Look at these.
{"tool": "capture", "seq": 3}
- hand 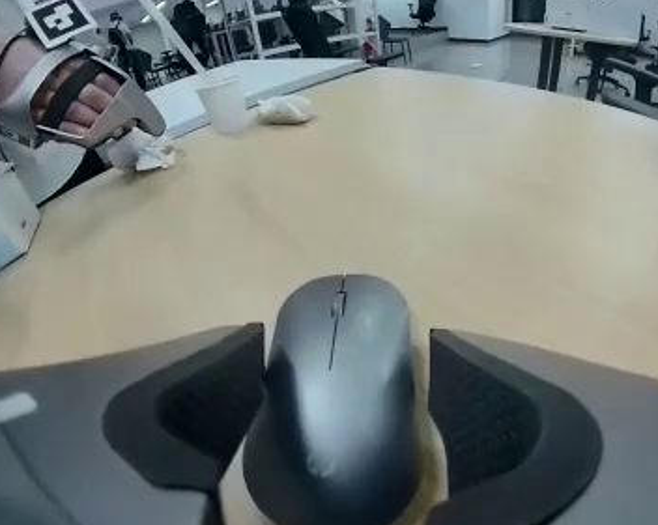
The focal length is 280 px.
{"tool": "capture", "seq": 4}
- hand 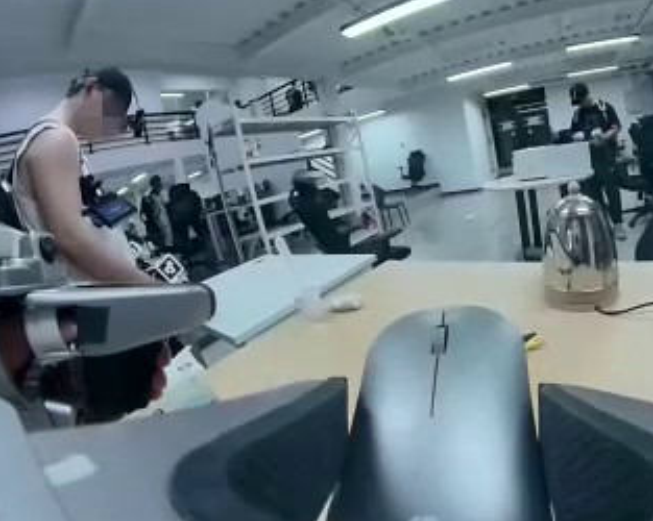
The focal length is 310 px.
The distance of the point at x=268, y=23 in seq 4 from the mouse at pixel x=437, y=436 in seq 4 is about 399.4cm.
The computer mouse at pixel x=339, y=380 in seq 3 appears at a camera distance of 9.4cm.
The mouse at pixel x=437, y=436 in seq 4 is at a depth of 7.8cm.
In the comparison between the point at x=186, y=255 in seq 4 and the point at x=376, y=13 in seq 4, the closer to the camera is the point at x=376, y=13 in seq 4.
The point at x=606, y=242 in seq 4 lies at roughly 40.5cm from the camera.
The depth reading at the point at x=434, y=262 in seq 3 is 16.1cm.
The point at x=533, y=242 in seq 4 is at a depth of 252.4cm.
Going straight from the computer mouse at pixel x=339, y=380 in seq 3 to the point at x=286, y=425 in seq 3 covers 2.2cm.
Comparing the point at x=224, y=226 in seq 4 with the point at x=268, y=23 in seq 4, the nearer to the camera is the point at x=268, y=23 in seq 4.
